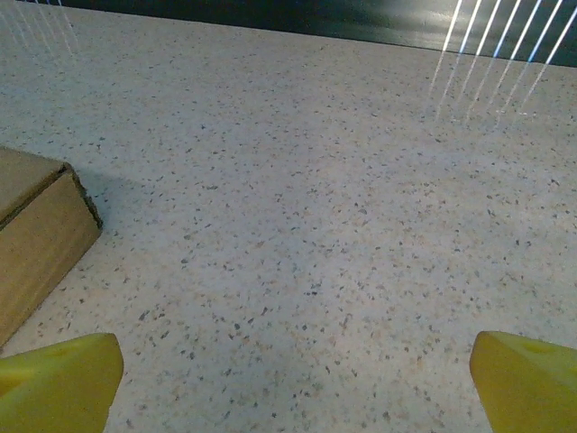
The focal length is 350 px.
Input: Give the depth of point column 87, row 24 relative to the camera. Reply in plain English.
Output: Around 42.7 centimetres.
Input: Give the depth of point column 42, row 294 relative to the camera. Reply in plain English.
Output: Around 17.8 centimetres.
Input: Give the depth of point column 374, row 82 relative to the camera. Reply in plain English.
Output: Around 34.5 centimetres.
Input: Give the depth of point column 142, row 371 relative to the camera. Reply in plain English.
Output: Around 15.8 centimetres.
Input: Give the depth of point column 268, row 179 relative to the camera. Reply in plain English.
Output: Around 24.7 centimetres.
